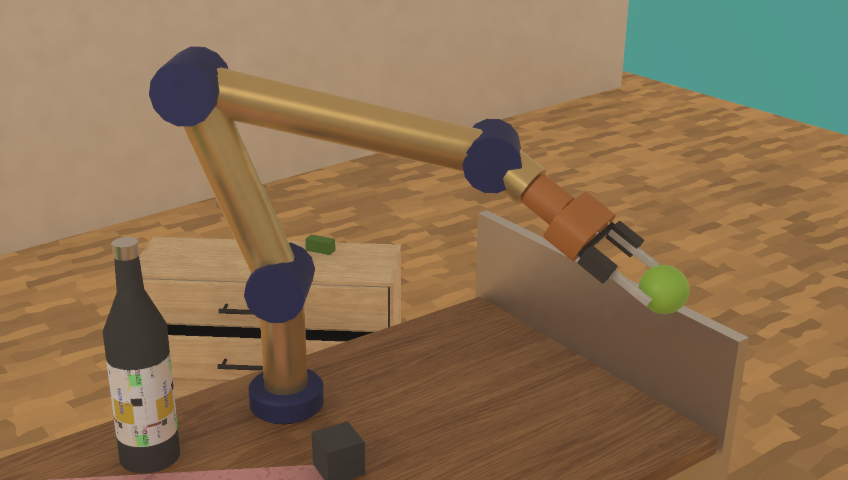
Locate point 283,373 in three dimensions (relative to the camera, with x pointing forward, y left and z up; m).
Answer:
(1.389, 0.189, -0.179)

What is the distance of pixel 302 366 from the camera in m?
1.401

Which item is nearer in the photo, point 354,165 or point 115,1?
point 115,1

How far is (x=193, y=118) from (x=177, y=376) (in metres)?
1.228

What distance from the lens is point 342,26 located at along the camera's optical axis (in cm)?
450.7

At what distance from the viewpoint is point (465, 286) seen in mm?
3586

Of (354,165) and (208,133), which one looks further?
(354,165)

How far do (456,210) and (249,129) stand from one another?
940 mm

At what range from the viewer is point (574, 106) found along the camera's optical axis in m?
5.607

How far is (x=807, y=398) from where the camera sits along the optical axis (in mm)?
2948

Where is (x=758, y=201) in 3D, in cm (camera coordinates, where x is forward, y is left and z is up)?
(434.6, -140.6, 16.2)

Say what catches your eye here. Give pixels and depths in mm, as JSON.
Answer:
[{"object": "bottle", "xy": [139, 370], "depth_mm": 1240}]

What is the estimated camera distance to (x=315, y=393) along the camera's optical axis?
1.410 m

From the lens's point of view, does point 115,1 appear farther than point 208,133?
Yes

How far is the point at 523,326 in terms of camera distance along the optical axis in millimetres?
1659

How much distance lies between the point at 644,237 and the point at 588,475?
2779 millimetres

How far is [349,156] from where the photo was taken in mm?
4764

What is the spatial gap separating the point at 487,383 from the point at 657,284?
1.048 feet
